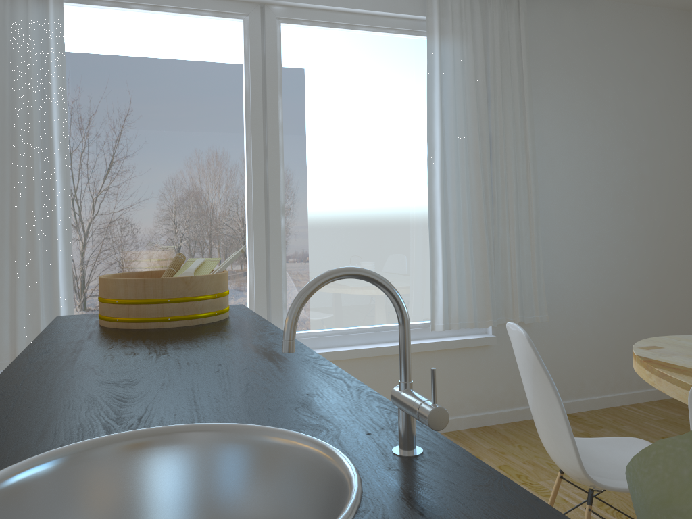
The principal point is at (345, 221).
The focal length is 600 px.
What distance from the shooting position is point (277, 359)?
1.20 meters

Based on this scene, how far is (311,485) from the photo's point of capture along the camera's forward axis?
27.6 inches

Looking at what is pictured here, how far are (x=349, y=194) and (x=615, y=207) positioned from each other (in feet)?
6.09

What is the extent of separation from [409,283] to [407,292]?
58mm

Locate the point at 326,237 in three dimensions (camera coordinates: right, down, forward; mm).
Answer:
(-114, 90, 3417)

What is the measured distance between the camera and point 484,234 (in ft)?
11.5

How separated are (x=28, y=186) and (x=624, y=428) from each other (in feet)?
11.4

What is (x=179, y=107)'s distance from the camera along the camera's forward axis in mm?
3163

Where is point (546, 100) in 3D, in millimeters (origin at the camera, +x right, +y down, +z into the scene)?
(1282, -777, 3826)

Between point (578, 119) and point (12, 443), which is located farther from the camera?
point (578, 119)

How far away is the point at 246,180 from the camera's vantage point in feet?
10.7

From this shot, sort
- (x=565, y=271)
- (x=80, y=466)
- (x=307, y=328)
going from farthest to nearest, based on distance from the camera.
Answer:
1. (x=565, y=271)
2. (x=307, y=328)
3. (x=80, y=466)

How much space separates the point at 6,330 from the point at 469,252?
2.40m

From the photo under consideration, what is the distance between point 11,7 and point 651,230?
400 centimetres

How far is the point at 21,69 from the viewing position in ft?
9.07

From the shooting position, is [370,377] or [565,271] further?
[565,271]

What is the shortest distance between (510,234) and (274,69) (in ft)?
5.56

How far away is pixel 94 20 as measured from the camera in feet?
9.96

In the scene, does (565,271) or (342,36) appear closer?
(342,36)

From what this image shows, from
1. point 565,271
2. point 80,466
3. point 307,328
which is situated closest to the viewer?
point 80,466

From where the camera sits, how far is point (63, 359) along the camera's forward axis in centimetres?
124

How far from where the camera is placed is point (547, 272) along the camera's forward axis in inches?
150

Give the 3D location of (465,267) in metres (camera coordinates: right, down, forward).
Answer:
(0.70, 0.27, 3.49)
